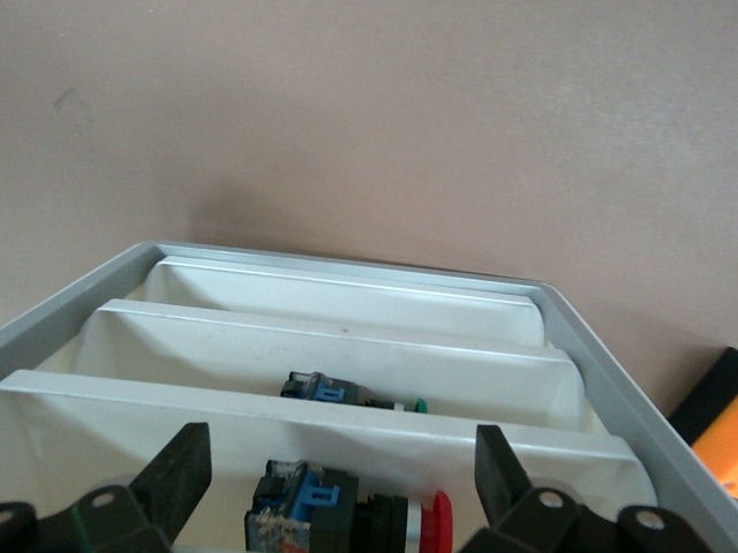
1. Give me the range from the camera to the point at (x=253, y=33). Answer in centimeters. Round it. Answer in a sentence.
The point at (x=253, y=33) sits about 27 cm away.
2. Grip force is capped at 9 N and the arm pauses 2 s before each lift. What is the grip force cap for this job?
9 N
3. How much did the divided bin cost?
Can't tell from the photo.
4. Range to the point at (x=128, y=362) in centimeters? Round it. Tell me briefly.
Somewhere near 24 cm.
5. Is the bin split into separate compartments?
Yes, white dividers split it into several compartments.
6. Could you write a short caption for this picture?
A robot gripper hovers over a divided bin holding push-button switches.
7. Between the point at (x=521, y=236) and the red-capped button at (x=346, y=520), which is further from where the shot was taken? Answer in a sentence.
The point at (x=521, y=236) is further away.
